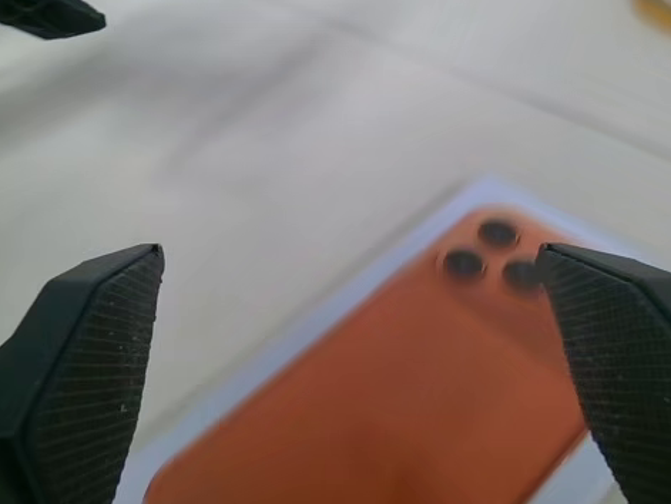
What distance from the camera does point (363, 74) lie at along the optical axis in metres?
0.34

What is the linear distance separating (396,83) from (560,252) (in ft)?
0.84

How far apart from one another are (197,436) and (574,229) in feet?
0.56

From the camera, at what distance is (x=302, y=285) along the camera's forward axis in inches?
9.30

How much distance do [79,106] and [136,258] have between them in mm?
303

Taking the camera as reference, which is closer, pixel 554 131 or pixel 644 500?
pixel 644 500

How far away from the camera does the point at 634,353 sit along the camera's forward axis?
78mm

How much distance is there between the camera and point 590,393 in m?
0.09

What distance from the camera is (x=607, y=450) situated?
0.279 ft

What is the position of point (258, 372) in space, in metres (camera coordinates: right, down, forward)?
(-0.028, 0.044, 0.208)

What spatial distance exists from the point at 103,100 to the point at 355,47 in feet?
0.55

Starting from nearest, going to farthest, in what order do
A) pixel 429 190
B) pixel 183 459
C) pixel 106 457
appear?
pixel 106 457, pixel 183 459, pixel 429 190

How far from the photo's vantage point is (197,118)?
0.33 meters

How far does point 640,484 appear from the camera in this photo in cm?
7.7

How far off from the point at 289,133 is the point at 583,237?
15.8 cm

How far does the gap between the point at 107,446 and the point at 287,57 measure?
13.01 inches

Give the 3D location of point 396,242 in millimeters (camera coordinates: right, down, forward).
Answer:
(26, -4, 246)

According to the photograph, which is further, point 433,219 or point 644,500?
point 433,219

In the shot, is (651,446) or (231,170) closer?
(651,446)

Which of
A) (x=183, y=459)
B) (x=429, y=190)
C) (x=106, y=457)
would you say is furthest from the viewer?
(x=429, y=190)

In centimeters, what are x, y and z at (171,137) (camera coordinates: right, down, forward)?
(-9.4, -6.6, 31.5)

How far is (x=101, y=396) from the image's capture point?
0.07m

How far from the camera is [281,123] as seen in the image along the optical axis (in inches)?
12.45
